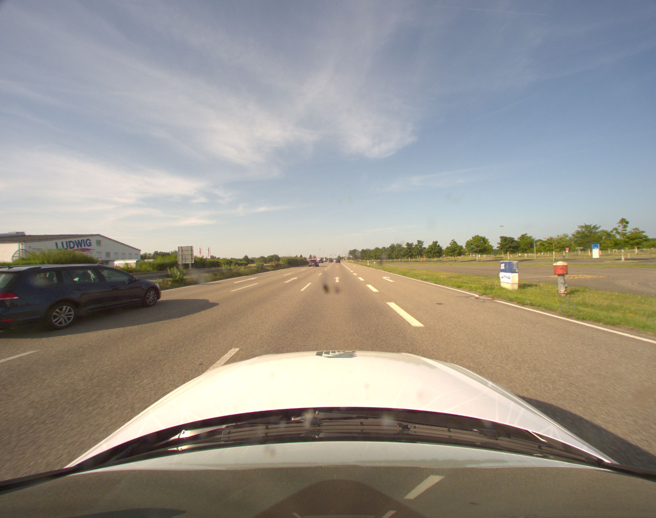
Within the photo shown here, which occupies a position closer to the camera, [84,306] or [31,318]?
[31,318]

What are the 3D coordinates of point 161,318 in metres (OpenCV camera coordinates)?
(-4.61, 1.62, 6.60)

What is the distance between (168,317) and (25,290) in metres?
2.63

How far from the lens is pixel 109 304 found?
6764 millimetres

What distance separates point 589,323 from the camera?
218 inches

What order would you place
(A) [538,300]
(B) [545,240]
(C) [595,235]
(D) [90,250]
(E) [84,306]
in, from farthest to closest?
(C) [595,235] > (D) [90,250] > (B) [545,240] > (A) [538,300] > (E) [84,306]

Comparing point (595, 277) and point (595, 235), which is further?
point (595, 235)

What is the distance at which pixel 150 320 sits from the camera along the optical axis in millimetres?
6289

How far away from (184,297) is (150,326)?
518 cm

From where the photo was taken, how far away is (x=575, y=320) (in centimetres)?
587

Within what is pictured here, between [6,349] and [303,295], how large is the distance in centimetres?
765

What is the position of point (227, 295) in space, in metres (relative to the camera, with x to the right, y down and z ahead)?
(-4.61, 1.64, 10.73)

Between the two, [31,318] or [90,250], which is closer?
[31,318]

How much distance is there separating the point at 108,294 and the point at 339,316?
249 inches

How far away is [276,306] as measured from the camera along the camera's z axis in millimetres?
8081

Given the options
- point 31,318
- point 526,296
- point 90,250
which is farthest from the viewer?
point 90,250

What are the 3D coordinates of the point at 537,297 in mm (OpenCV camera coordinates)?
(7739, 1478, 9249)

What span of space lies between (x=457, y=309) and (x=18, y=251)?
59996mm

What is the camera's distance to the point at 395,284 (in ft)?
47.8

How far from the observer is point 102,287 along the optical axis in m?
6.64

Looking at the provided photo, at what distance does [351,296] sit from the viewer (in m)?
10.1

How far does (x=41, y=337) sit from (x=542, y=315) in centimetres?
1156

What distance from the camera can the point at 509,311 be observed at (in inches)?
269
